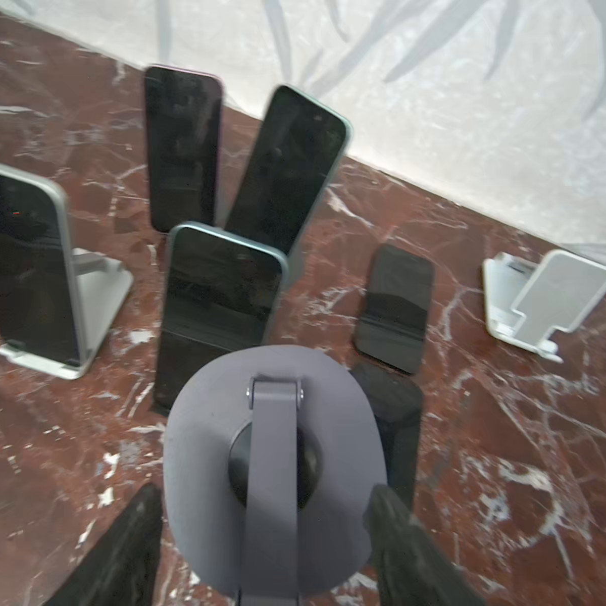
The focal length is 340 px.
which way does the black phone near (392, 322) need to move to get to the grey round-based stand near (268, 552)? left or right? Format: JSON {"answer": "left"}
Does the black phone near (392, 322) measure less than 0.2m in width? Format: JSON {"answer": true}
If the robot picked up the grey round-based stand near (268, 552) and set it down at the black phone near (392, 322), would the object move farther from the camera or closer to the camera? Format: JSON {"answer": "farther"}
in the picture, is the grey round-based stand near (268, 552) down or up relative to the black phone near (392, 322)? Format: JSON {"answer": "down"}
